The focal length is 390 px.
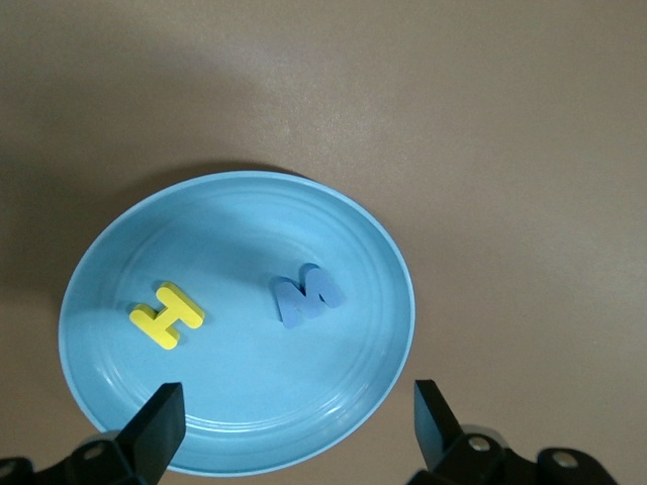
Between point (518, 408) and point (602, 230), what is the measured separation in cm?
16.2

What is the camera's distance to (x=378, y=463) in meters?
0.312

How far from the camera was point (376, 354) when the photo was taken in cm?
25.9

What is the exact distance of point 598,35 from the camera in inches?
9.45

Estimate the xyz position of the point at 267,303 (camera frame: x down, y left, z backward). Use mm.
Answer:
(36, 36, -240)

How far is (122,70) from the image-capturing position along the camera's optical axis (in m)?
0.187

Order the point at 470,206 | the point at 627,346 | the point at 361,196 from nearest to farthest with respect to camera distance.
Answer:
the point at 361,196 < the point at 470,206 < the point at 627,346

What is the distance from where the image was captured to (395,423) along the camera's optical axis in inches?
11.91

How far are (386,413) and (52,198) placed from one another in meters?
0.260

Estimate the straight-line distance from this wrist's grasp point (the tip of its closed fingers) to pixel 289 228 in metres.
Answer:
0.094

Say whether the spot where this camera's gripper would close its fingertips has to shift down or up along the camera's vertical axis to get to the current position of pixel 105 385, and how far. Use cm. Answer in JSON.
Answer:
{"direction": "down", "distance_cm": 2.0}

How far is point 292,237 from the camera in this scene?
0.752 feet

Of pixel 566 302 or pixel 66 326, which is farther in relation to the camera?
pixel 566 302

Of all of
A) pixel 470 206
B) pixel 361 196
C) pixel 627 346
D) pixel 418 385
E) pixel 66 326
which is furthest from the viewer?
pixel 627 346

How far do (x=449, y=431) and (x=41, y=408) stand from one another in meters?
0.241

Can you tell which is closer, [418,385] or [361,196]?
[418,385]

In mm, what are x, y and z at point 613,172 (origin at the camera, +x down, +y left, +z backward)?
(-51, -205, -276)

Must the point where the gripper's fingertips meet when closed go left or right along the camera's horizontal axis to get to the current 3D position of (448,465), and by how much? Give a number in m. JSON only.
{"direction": "right", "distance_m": 0.041}

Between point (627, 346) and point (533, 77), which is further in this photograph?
point (627, 346)

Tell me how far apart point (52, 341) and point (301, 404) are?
0.511 ft

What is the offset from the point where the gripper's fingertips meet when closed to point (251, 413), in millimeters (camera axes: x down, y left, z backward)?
(53, 39, -95)

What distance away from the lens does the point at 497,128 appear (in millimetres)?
244

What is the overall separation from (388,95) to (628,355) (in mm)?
319

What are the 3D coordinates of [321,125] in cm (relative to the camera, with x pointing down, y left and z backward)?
(-6.6, 0.2, -21.8)

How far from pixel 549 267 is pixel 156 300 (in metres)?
0.272

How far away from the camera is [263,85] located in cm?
20.4

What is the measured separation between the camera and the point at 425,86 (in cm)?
22.4
